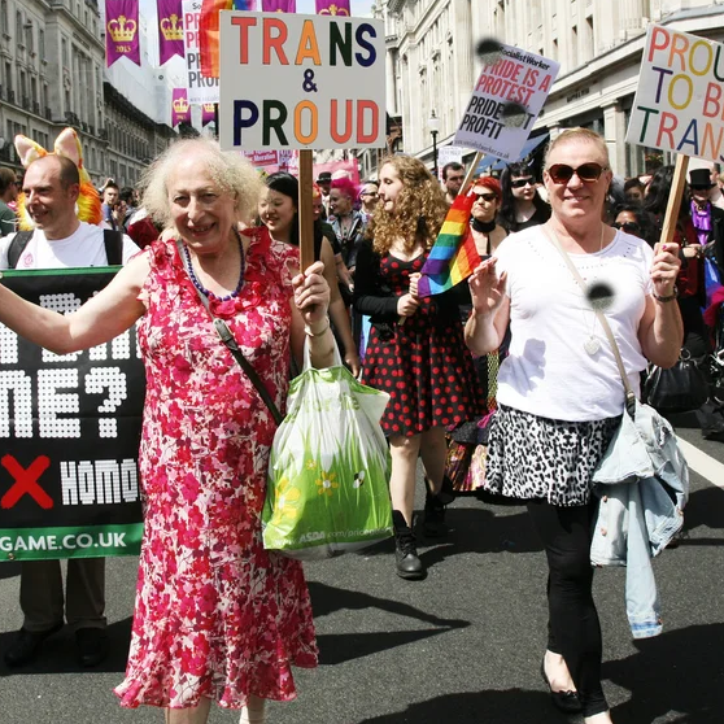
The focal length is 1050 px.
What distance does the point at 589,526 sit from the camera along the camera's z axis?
3424 millimetres

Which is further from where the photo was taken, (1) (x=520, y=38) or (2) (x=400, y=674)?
(1) (x=520, y=38)

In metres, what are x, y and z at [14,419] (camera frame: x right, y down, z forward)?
(-1.36, 0.23, 4.09)

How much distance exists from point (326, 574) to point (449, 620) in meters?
0.92

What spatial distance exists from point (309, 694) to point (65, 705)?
880 mm

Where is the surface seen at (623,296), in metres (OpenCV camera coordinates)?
(0.84, -0.21, 3.35)

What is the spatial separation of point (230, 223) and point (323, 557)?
1.02 m

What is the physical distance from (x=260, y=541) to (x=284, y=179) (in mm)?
3076

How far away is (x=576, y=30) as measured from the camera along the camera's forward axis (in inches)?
1430

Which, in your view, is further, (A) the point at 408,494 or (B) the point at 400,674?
(A) the point at 408,494

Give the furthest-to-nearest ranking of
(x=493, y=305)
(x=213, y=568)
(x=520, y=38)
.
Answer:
1. (x=520, y=38)
2. (x=493, y=305)
3. (x=213, y=568)

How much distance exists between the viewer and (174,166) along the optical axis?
121 inches

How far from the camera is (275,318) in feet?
10.1

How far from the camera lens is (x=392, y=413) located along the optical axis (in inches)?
214

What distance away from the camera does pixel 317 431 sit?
119 inches

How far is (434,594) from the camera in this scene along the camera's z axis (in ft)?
15.9

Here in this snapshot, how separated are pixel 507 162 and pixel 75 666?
3.73 m

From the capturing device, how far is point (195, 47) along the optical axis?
17.3 metres

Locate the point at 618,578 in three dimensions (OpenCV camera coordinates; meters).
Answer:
(1.21, 1.02, 4.92)

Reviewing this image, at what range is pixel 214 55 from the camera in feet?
46.1

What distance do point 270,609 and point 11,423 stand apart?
1569 millimetres

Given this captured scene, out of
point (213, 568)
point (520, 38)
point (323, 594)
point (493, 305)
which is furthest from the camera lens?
point (520, 38)
